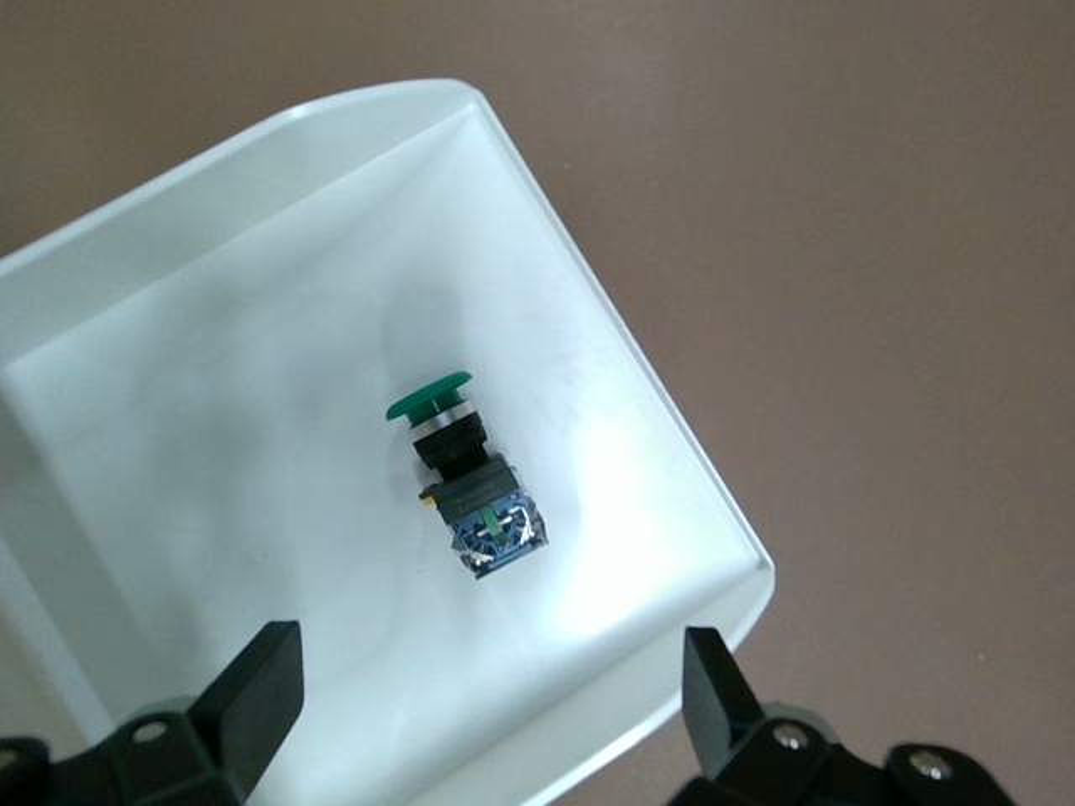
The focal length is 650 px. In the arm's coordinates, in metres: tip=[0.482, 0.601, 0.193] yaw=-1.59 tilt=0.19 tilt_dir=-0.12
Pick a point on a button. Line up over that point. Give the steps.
Button: pixel (464, 482)
Spot straight below the gripper: (509, 562)
Error right in the image ≈ -0.018 m
Error up in the image ≈ 0.036 m
Image right, in the arm's axes = (cos(yaw), sin(yaw)) = (cos(-1.59), sin(-1.59)) = (-0.019, -1.000)
Image up, in the arm's axes = (-sin(yaw), cos(yaw)) = (1.000, -0.019)
Move = error right × image right + error up × image up = -0.018 × (-0.019, -1.000) + 0.036 × (1.000, -0.019) = (0.036, 0.017) m
Goal = tip + move = (0.482, 0.601) + (0.036, 0.017) = (0.518, 0.618) m
Length of the move = √(0.036² + 0.017²) = 0.040 m
Lined up to begin with (within 0.02 m)? 0.040 ≥ 0.02, so no
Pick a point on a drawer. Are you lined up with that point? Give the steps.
Drawer: pixel (672, 439)
Spot straight below the gripper: (509, 562)
Error right in the image ≈ 0.074 m
Error up in the image ≈ 0.053 m
Image right, in the arm's axes = (cos(yaw), sin(yaw)) = (cos(-1.59), sin(-1.59)) = (-0.019, -1.000)
Image up, in the arm's axes = (-sin(yaw), cos(yaw)) = (1.000, -0.019)
Move = error right × image right + error up × image up = 0.074 × (-0.019, -1.000) + 0.053 × (1.000, -0.019) = (0.052, -0.075) m
Goal = tip + move = (0.482, 0.601) + (0.052, -0.075) = (0.534, 0.526) m
Length of the move = √(0.052² + (-0.075)²) = 0.091 m
Lined up (within 0.02 m)? 0.091 ≥ 0.02, so no
